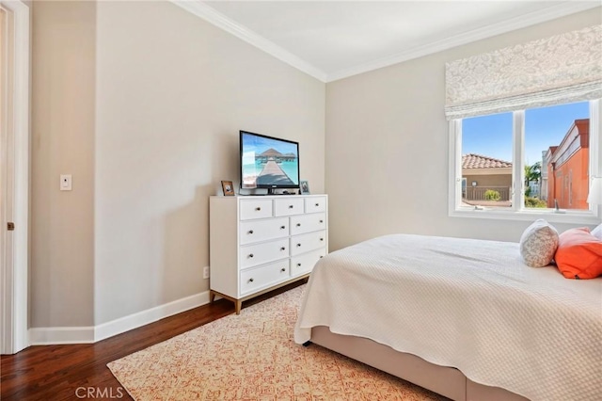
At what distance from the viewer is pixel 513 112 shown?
9.80ft

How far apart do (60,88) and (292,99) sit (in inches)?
95.9

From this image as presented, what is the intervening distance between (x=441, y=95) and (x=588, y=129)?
136 centimetres

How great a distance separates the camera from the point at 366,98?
12.7ft

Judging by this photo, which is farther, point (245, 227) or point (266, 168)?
point (266, 168)

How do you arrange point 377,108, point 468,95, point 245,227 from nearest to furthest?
point 245,227 → point 468,95 → point 377,108

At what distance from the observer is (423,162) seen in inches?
135

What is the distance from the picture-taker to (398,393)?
154 centimetres

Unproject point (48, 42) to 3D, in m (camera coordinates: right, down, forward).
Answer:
(-1.81, -1.13, 2.01)

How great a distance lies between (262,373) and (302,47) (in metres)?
3.41

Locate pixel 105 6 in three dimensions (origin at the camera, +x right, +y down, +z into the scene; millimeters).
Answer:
(-1456, -1449, 2092)

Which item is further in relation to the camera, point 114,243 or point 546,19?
point 546,19

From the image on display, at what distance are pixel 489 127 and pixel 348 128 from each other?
1715 mm

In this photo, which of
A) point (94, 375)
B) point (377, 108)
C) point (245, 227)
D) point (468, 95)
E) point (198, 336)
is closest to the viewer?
point (94, 375)

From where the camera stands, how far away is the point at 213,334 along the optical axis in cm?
216

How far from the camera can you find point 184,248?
2621 mm

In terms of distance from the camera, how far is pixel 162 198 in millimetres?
2447

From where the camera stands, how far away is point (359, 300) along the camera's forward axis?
168 cm

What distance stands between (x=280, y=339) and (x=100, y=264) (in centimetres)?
146

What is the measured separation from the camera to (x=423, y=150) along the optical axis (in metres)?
3.43

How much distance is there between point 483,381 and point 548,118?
9.35ft

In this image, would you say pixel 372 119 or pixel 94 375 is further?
pixel 372 119

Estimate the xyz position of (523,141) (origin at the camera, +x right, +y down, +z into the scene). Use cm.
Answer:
(235, -62, 296)
